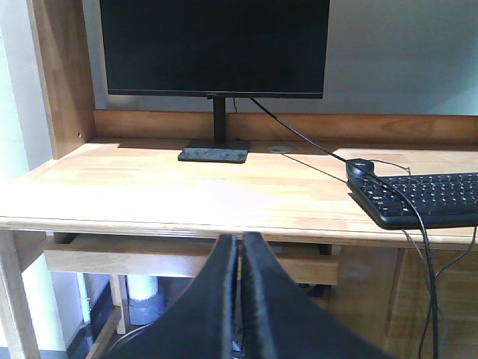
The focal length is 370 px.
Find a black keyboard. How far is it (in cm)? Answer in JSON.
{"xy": [426, 198], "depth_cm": 68.6}
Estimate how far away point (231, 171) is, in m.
0.871
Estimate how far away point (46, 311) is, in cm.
111.5
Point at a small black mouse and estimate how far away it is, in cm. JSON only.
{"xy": [359, 166], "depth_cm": 83.7}
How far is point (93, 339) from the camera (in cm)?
128.5
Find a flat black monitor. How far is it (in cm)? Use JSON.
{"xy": [213, 45], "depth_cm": 89.6}
